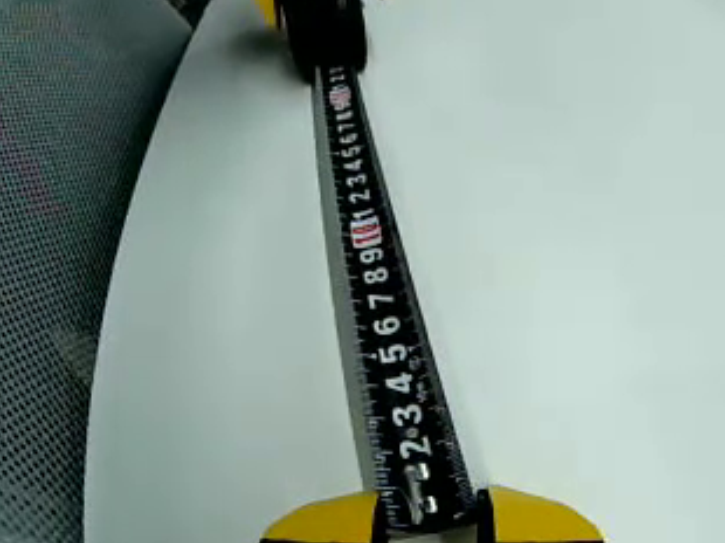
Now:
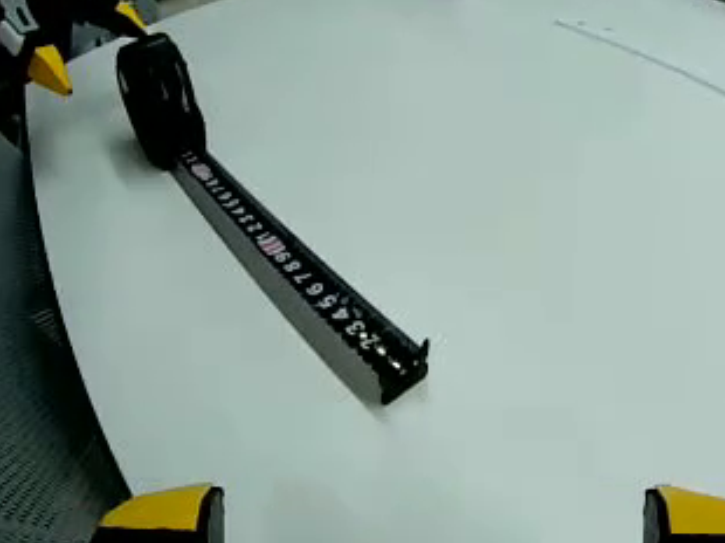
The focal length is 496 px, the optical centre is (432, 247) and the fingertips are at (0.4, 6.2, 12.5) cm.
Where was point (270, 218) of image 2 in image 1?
[381, 189]
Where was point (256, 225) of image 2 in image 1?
[363, 194]
